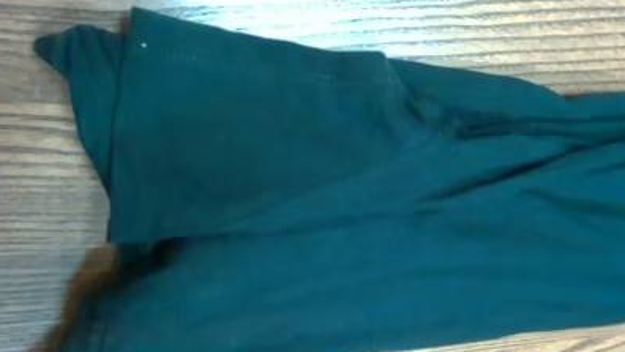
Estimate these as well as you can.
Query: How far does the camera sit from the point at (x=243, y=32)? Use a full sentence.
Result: Looking through the camera, the point at (x=243, y=32) is about 10.1 inches away.
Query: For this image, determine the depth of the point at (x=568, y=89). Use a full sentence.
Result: The depth of the point at (x=568, y=89) is 12.2 inches.
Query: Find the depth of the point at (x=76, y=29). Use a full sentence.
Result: The distance from the camera to the point at (x=76, y=29) is 8.9 inches.
